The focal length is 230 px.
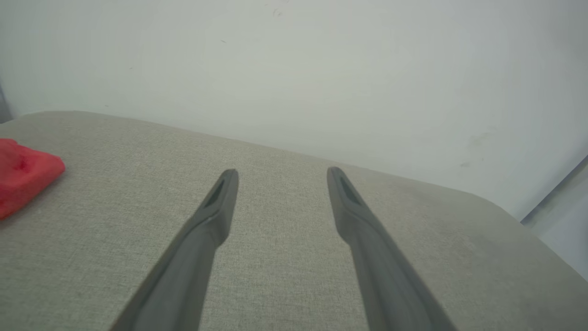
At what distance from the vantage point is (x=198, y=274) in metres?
0.068

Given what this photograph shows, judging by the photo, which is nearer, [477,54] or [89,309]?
[89,309]

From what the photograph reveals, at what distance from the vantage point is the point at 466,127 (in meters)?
0.701

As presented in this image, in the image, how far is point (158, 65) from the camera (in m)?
0.535

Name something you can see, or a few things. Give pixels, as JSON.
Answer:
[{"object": "crumpled red jersey garment", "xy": [23, 182]}]

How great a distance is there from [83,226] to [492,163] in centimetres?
109.3

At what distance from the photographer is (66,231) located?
0.662ft

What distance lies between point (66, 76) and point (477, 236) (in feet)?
3.174

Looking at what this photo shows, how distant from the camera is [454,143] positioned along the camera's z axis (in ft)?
2.384

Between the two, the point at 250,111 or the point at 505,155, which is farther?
the point at 505,155

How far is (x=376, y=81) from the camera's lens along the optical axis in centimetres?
60.3

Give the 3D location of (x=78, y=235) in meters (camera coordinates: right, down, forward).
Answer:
(-0.202, 0.073, 0.202)

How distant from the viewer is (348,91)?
2.000 feet

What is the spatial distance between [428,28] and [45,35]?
35.95 inches

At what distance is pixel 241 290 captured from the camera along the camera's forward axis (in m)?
0.203

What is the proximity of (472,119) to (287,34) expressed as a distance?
62.4cm

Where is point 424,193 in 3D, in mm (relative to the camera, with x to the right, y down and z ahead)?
(289, 77, 486)

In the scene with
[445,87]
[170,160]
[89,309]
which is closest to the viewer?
[89,309]
